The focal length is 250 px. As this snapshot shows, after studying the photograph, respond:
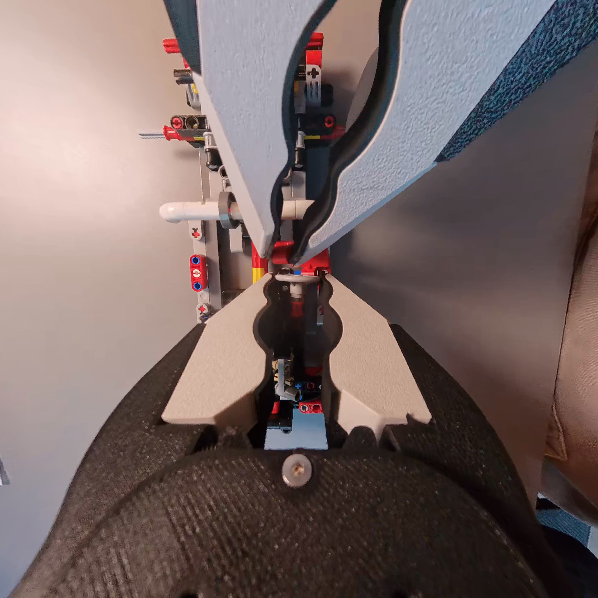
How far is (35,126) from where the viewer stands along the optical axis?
0.160 meters

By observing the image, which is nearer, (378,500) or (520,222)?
(378,500)

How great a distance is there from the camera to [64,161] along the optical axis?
164 mm

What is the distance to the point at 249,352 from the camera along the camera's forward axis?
82 millimetres

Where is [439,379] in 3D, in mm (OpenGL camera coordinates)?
(41, -24, -74)

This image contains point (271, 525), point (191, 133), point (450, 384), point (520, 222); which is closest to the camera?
point (271, 525)

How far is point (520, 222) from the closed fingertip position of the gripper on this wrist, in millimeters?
151

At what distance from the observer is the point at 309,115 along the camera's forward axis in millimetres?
139

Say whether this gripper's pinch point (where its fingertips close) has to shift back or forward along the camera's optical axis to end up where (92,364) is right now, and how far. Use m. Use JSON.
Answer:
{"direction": "forward", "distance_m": 0.041}

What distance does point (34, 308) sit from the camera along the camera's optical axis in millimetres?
185

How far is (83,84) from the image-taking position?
0.508ft

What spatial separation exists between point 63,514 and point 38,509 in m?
0.295

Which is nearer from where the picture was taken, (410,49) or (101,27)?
(410,49)

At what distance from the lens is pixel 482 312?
0.178 m

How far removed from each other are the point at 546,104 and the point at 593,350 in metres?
0.156

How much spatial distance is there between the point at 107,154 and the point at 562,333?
335mm

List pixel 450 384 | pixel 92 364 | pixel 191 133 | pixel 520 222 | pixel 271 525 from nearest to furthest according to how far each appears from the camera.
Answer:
pixel 271 525 → pixel 450 384 → pixel 191 133 → pixel 520 222 → pixel 92 364

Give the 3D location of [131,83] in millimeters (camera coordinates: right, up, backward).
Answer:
(-103, 133, -154)

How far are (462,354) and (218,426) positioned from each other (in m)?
0.187

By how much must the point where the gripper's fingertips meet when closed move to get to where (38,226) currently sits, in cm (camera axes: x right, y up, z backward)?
(-18.0, 3.6, -2.1)

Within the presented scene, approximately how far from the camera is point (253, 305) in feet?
0.345

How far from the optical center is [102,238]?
0.174 m

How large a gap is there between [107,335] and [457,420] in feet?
0.730

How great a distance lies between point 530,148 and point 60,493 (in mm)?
445

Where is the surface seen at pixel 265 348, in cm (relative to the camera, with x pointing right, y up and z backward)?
(-1.1, -1.7, -8.4)

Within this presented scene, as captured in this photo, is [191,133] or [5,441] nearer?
[191,133]

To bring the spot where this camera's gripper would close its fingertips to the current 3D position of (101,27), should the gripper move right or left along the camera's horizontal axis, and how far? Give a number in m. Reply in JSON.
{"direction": "left", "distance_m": 0.117}
